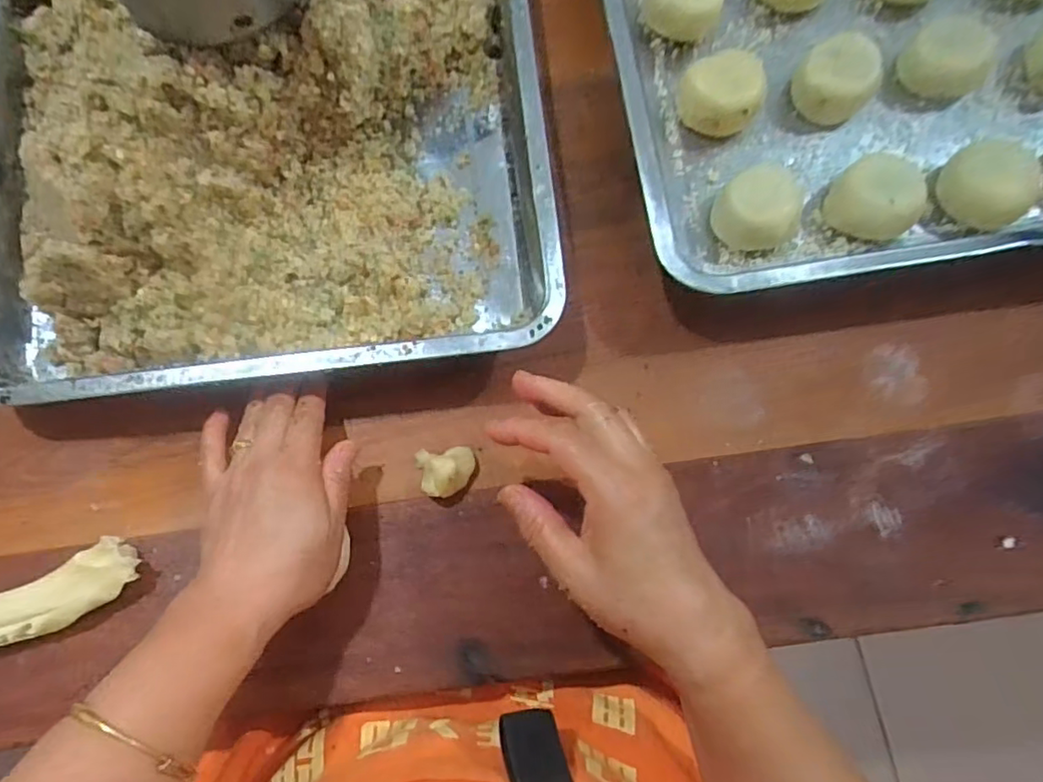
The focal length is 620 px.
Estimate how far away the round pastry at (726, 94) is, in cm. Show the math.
Edge pixels: (675, 95), (765, 95)
Actual span ≈ 6.2 cm
Span in pixels = 765 - 675 = 90 px
Distance = focal length * actual span / span in pixels = 620 * 6.2 / 90 = 42.7 cm
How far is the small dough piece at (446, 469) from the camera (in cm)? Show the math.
Edge pixels: (416, 464), (477, 464)
Actual span ≈ 3.9 cm
Span in pixels = 477 - 416 = 61 px
Distance = focal length * actual span / span in pixels = 620 * 3.9 / 61 = 39.6 cm
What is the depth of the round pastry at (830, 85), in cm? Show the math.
Edge pixels: (871, 39), (802, 117)
Actual span ≈ 7.1 cm
Span in pixels = sqrt((871 - 802)^2 + (117 - 39)^2) = 104 px
Distance = focal length * actual span / span in pixels = 620 * 7.1 / 104 = 42.3 cm
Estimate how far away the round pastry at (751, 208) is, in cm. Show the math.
Edge pixels: (711, 208), (803, 208)
Actual span ≈ 6.1 cm
Span in pixels = 803 - 711 = 92 px
Distance = focal length * actual span / span in pixels = 620 * 6.1 / 92 = 41.1 cm
